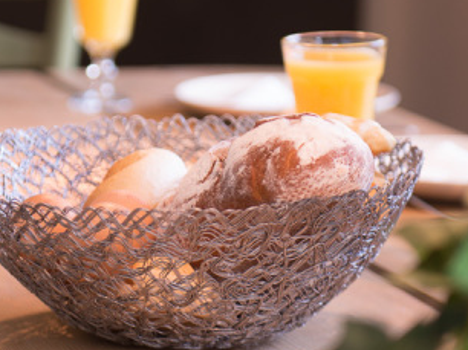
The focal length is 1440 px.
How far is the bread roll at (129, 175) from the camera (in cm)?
80.9
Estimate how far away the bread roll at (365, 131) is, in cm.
89.4
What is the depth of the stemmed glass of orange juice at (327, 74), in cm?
114.0
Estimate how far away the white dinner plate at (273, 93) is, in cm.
150.6
